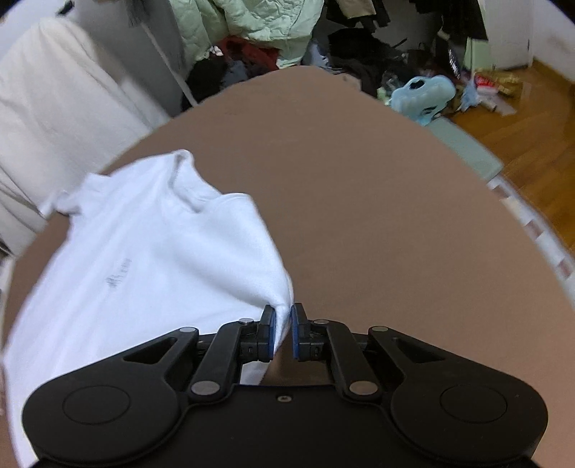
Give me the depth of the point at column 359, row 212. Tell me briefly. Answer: About 24.0 cm.
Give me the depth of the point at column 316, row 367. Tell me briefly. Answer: About 17.0 cm.
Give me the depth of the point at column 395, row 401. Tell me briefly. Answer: About 5.1 cm.
